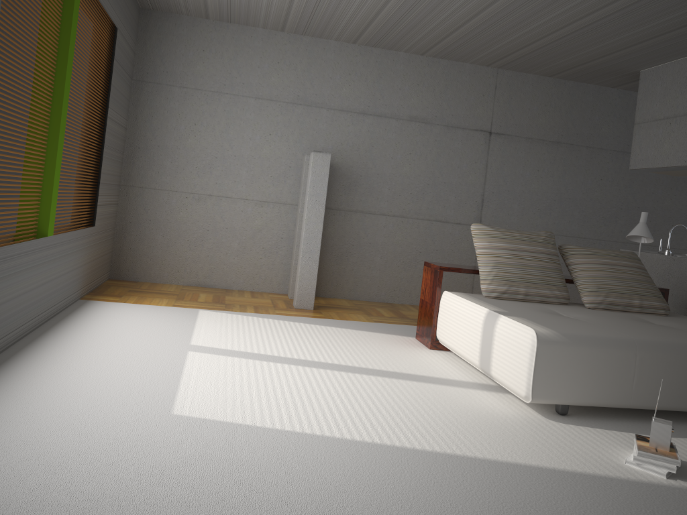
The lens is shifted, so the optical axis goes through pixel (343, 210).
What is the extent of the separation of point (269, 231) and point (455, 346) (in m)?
3.20

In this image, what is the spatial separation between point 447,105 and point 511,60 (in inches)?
36.7

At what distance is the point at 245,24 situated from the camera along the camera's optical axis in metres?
7.01

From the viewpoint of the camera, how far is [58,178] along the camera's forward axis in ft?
14.3

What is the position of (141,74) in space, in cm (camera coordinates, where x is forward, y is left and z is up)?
(684, 233, 157)

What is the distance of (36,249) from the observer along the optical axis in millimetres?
4042

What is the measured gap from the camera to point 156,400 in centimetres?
309

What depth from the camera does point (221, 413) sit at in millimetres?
3017

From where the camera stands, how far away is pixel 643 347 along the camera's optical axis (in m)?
3.64

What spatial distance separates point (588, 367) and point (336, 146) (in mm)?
4396

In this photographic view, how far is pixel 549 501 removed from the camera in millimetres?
2453

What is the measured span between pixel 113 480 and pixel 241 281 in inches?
193

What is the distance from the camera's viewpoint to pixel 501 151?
770cm

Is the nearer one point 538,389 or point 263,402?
point 263,402

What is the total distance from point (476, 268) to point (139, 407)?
3.21 meters

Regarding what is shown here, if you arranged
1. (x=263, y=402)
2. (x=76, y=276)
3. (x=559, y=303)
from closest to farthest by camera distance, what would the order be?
1. (x=263, y=402)
2. (x=559, y=303)
3. (x=76, y=276)

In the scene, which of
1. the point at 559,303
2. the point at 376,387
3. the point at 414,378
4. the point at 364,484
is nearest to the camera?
the point at 364,484

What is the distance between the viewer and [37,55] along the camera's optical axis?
4222 millimetres

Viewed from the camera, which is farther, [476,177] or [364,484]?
[476,177]

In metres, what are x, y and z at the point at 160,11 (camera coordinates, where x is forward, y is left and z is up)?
(6.86, 2.12, 2.30)

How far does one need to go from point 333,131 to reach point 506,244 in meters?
3.00

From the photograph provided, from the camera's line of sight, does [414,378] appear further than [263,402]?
Yes

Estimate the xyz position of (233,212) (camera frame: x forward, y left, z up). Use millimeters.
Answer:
(7070, 1316, -26)
